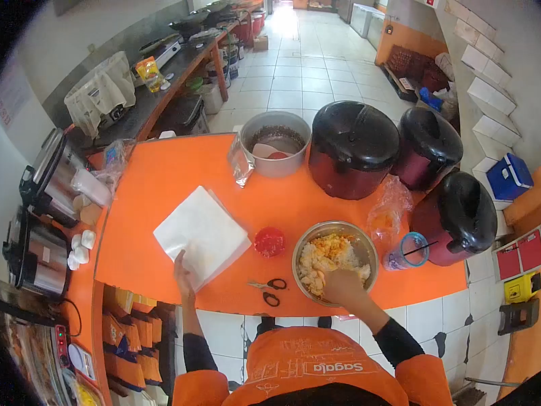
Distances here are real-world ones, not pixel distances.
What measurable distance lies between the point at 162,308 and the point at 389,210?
4.627 feet

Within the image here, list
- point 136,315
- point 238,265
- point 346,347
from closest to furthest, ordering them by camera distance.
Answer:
1. point 346,347
2. point 238,265
3. point 136,315

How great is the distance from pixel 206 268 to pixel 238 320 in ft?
2.817

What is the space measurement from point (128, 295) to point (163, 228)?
2.231ft

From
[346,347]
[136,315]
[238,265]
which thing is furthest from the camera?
[136,315]

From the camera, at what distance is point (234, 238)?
62.1 centimetres

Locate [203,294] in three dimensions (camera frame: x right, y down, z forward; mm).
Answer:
(-212, 277, 571)

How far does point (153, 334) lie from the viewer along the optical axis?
3.116ft

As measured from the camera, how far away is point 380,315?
0.304 meters

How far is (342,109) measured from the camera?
20.35 inches

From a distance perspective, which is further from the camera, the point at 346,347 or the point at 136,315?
the point at 136,315

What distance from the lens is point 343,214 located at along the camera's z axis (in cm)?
67.7

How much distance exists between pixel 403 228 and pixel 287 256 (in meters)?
0.410

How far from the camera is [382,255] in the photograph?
58.6cm

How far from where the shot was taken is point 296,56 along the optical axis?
288.2 centimetres

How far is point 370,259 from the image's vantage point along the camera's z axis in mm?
527

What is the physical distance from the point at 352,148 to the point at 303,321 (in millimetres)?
1224

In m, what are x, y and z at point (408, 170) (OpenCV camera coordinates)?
(0.452, -0.110, 0.567)

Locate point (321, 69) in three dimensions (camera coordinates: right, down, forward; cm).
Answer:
(73.1, -205.3, 263.6)

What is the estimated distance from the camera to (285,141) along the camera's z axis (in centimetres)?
80.6

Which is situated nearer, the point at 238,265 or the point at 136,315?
the point at 238,265

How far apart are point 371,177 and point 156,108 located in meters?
1.255
